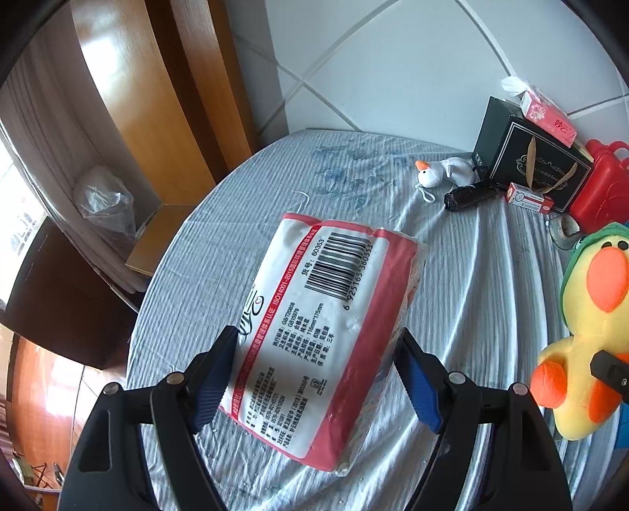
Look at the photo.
Q: How far does the point at (460, 83) lie from the point of view of this shot in centimeters?
A: 34.3 cm.
Q: How far off is the point at (513, 265) from whoever took this picture in centimeters?
A: 31.2 cm.
Q: Depth to the point at (228, 332), please. Measure in centimeters.
A: 10.7 cm.
Q: Please compute the straight-line distance between the point at (513, 265) and the point at (145, 209). Measure in centimeters.
A: 134.2 cm.
Q: Depth estimate for the point at (345, 364), please. Measure in centimeters.
A: 8.7 cm.
